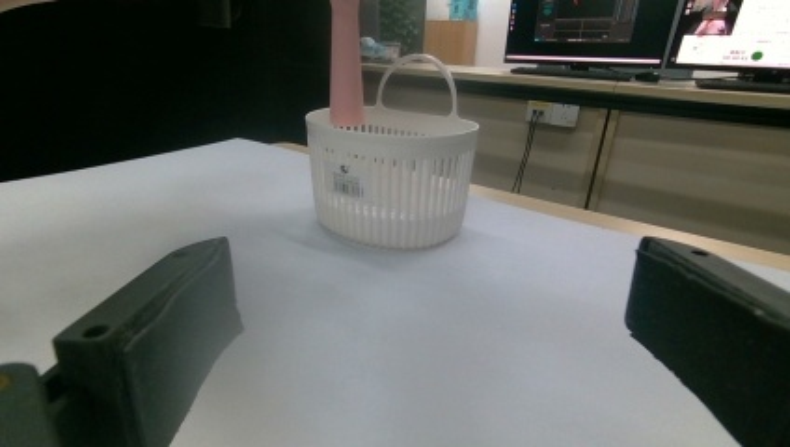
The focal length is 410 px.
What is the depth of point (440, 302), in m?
0.283
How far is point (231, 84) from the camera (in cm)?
122.7
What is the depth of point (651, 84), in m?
1.272
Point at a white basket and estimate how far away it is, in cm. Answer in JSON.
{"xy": [390, 164], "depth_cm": 31.4}
